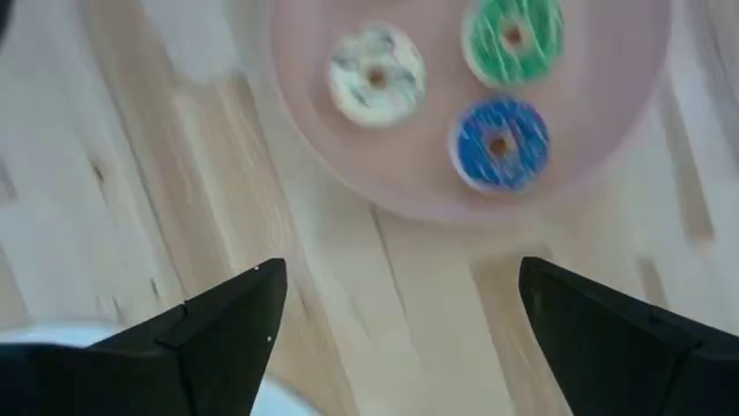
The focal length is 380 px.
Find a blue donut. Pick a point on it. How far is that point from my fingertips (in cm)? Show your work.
Where the fingertips would meet: at (406, 277), depth ≈ 11.0 cm
Blue donut: at (499, 149), depth ≈ 17.9 cm
Forward = object depth − fingertip depth = 17.9 − 11.0 = 6.9 cm
Right of the fingertips ≈ 5.1 cm
Down from the fingertips ≈ -4.9 cm
Straight-line distance = √(forward² + right² + down²) = √(6.9² + 5.1² + (-4.9)²) = 9.9 cm
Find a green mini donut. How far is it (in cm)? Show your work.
Pixel: (512, 30)
Opposite edges: (463, 43), (562, 43)
Size in the image = 562 − 463 = 99 px
True size ≈ 4.5 cm
Depth = focal length × true size / size in the image = 380 × 4.5 / 99 = 17.3 cm
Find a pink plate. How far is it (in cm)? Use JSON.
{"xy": [390, 162], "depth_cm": 18.9}
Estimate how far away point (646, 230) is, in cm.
19.9
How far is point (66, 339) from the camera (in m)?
0.22
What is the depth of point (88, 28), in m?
0.21
